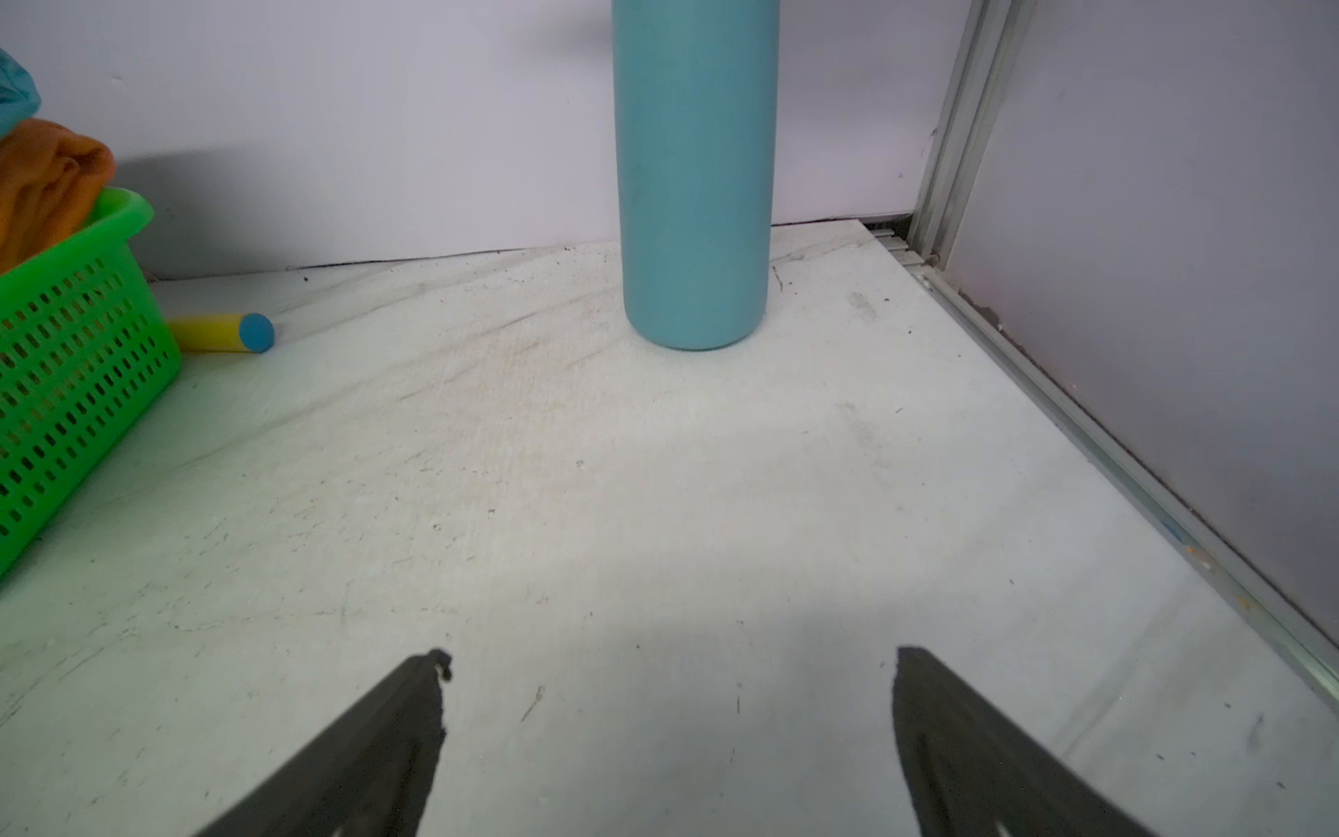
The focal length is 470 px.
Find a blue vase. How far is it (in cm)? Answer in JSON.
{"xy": [694, 50], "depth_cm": 22.5}
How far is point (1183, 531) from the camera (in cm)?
23.5
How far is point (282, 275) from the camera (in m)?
0.427
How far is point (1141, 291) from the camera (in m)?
0.276
